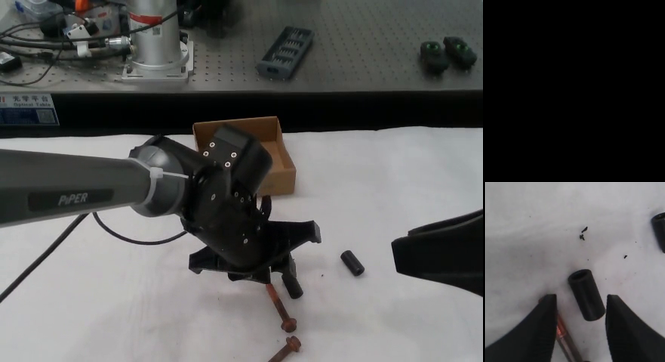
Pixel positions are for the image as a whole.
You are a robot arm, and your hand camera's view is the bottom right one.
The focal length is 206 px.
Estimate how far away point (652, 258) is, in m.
0.187
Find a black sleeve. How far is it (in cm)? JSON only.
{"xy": [587, 294], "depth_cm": 13.9}
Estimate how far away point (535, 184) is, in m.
0.129
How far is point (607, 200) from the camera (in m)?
0.157
